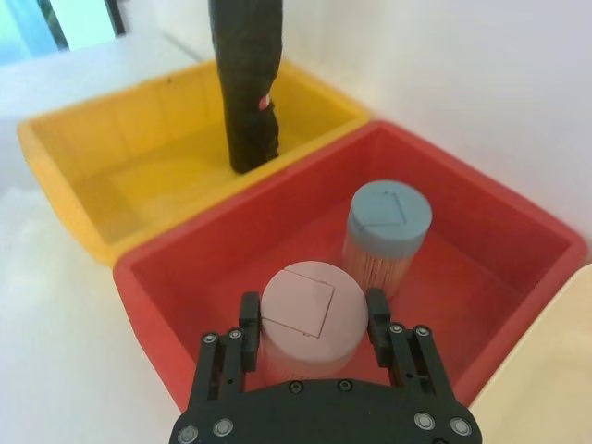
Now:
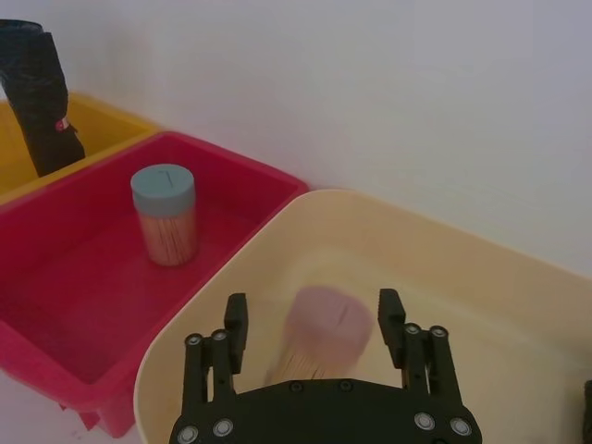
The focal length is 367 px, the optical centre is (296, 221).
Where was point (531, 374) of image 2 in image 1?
out of view
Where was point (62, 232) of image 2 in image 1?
[255, 237]
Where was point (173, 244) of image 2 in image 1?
[381, 284]
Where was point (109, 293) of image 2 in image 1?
hidden
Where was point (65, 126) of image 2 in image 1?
[267, 103]
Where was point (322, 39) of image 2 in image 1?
out of view
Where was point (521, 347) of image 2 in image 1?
out of view
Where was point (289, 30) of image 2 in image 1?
out of view
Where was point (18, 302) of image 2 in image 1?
[207, 312]
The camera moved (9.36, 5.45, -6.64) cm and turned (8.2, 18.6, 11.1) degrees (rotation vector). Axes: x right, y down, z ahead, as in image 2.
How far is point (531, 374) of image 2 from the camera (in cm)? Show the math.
In image 1: out of view, so can't triangulate
Estimated depth ~ 29.3 cm
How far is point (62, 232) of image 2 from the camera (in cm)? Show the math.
In image 1: (255, 237)
Lens distortion: small
Corrected for the turn = (255, 237) rotated by (-8.2, -18.6, -11.1) degrees = (134, 316)
Parallax in y = 316 - 232 = 84 px
Pixels from centre = 316 - 221 = 95 px
Depth = (focal length * move down - pixels from centre * move ahead) / parallax = (367 * 5.45 - 95 * (-6.64)) / 84 = (2000.15 - (-630.8)) / 84 = 2630.95 / 84 = 31.3 cm
